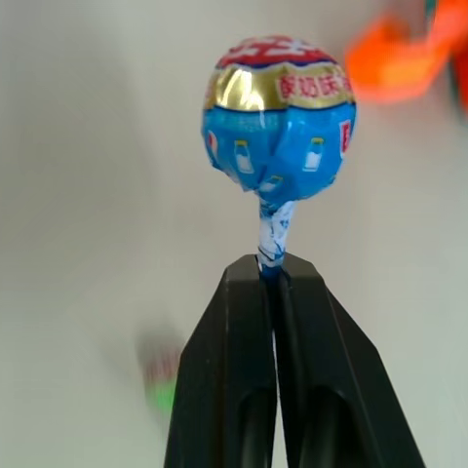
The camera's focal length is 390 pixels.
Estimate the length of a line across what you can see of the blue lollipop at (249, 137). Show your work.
Physical size ≈ 2.8 cm
Edges: (203, 109), (328, 185)
Size in the image = sqrt((328 - 203)^2 + (185 - 109)^2) = 146 px
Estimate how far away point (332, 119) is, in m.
0.070
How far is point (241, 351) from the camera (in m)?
0.063
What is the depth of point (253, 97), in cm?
6.9
